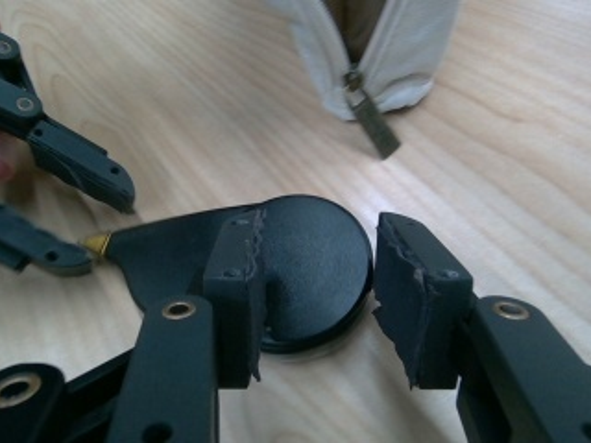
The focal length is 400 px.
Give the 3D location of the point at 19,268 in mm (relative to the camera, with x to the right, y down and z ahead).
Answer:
(-94, 16, 135)

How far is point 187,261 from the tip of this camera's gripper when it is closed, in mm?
38

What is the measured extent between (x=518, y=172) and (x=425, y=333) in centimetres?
8.7

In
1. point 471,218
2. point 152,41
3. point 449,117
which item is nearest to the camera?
point 471,218

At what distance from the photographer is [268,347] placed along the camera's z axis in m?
0.11

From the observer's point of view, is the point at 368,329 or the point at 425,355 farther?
the point at 368,329

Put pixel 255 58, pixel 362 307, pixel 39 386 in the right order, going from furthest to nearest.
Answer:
pixel 255 58 → pixel 362 307 → pixel 39 386

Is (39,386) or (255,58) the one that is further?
(255,58)

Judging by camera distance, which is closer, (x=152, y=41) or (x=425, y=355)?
(x=425, y=355)

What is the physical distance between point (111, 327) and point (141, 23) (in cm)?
19.6

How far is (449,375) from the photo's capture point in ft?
0.25

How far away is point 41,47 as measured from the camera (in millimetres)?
256

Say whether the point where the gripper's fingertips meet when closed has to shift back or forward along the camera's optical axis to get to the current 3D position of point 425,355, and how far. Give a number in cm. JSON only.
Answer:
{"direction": "back", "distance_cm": 3.8}

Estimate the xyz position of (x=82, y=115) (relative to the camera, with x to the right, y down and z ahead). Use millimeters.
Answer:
(-110, -55, 204)

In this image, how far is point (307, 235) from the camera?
0.355 ft

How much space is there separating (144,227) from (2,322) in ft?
0.22

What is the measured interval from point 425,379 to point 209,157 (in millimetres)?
124

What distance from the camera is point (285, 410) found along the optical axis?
0.357 ft

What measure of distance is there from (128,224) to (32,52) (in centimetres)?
18.1

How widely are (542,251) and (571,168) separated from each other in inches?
1.33

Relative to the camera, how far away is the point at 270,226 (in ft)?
0.37

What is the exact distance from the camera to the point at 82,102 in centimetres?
21.1

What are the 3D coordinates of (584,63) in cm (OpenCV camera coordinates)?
(11.0, -6.0, 15.4)

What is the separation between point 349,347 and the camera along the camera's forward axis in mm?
114

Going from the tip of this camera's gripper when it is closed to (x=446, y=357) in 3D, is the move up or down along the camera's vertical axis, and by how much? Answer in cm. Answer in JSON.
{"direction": "down", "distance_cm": 1.9}

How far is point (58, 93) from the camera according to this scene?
221 mm

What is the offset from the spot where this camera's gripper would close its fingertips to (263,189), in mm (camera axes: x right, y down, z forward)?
(-19, -19, 40)
